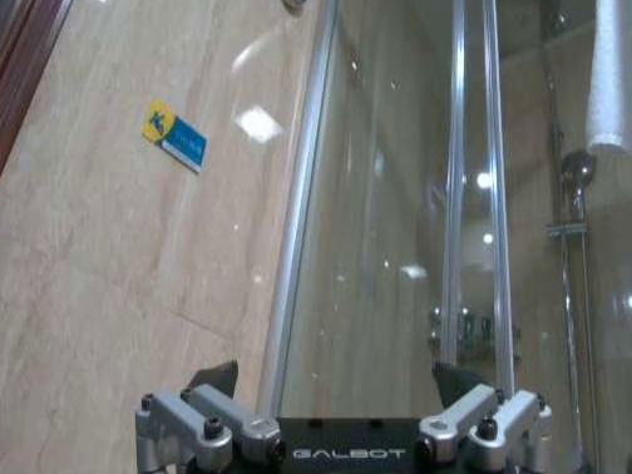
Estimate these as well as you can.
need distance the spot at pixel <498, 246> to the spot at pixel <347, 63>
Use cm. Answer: 60 cm.
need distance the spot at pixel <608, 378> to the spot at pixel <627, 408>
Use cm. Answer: 7 cm.
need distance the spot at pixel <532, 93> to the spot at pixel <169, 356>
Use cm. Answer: 138 cm.
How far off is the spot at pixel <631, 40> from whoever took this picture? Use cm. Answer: 65 cm.
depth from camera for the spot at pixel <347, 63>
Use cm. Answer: 106 cm.
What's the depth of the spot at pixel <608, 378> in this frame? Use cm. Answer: 110 cm.
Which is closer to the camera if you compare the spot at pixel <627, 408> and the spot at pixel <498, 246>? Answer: The spot at pixel <498, 246>.
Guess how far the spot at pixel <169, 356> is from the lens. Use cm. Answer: 69 cm.
